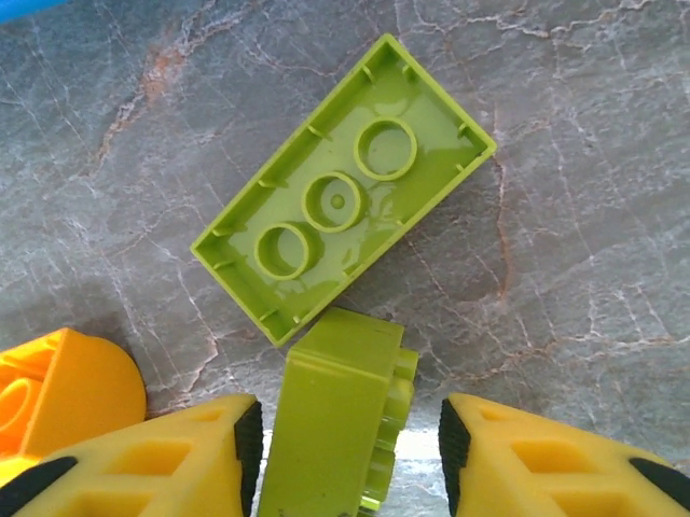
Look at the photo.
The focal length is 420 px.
Question: Tell me the distance from the viewpoint to the spot at pixel (x=358, y=367). Answer in m. Format: JSON
Answer: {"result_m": 0.076}

Question: What depth does the camera see the spot at pixel (x=606, y=242) at, in m? Format: JSON
Answer: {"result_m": 0.091}

Question: how far away is the spot at pixel (x=630, y=431) from the camera in this shot
Answer in m. Format: JSON
Answer: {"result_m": 0.095}

Question: Where along the depth axis is the spot at pixel (x=356, y=411), counting from the camera, in m? Format: JSON
Answer: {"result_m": 0.075}

Question: Along the viewing direction, how far away is the spot at pixel (x=653, y=239), in m? Format: JSON
Answer: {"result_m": 0.089}

